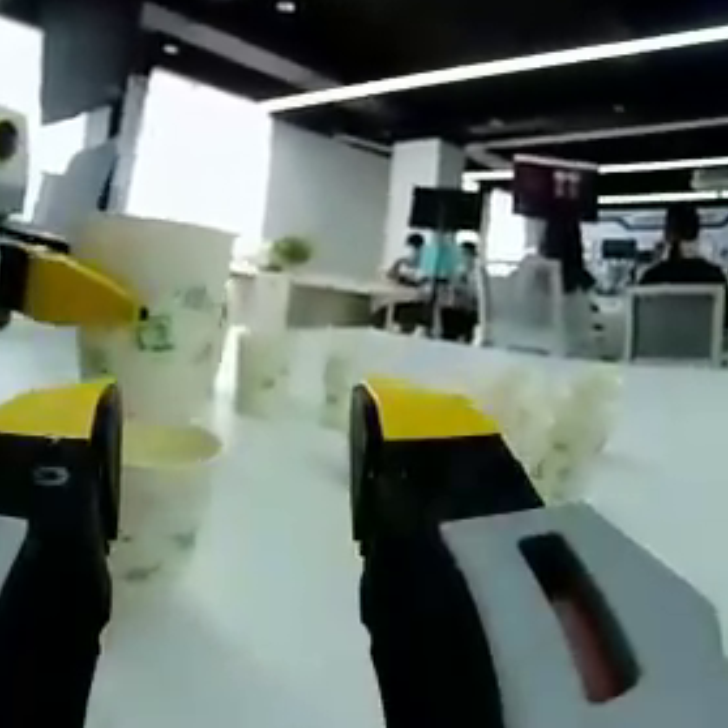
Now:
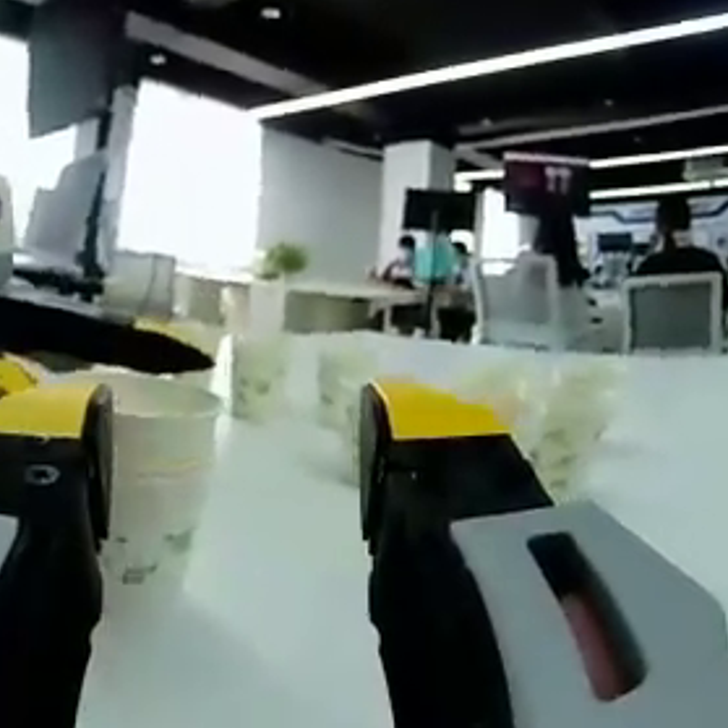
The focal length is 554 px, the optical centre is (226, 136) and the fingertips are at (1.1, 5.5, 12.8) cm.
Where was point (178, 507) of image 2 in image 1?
[184, 506]
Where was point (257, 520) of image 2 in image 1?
[262, 520]
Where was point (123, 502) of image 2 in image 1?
[131, 502]
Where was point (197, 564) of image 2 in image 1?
[201, 563]
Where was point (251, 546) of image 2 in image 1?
[257, 546]
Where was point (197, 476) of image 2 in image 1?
[203, 475]
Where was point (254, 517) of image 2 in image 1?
[259, 517]
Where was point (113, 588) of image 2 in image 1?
[121, 589]
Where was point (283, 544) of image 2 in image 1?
[288, 544]
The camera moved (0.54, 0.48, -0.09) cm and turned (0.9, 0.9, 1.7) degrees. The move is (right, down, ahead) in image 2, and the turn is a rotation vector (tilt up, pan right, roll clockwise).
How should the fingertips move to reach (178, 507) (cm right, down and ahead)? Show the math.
Match in image 1: (184, 506)
Lens distortion: too large to triangulate
Depth by eye: about 18.4 cm
Right of the camera: about -1.9 cm
Down from the camera: about 14.8 cm
Offset = (right, down, depth) - fingertips = (-1.9, 14.8, 18.4) - (1.1, 5.5, 12.8) = (-3.0, 9.3, 5.6) cm
If I closed now, would that point be between the fingertips? no
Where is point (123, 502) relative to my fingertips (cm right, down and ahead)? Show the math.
Match in image 1: (131, 502)
Lens distortion: noticeable, but triangulation still works here
Corrected for the turn = (131, 502) rotated by (-0.9, -0.9, -1.7) degrees = (132, 518)
Shift in y = 518 - 502 = 16 px
Pixels from centre = 518 - 136 = 382 px
Depth = (focal length * move down - pixels from centre * move ahead) / shift = (554 * 0.48 - 382 * (-0.09)) / 16 = (265.92 - (-34.38)) / 16 = 300.3 / 16 = 18.8 cm
Right of the camera: about -4.2 cm
Down from the camera: about 15.0 cm
Offset = (right, down, depth) - fingertips = (-4.2, 15.0, 18.8) - (1.1, 5.5, 12.8) = (-5.3, 9.5, 6.0) cm
If I closed now, would that point be between the fingertips? no
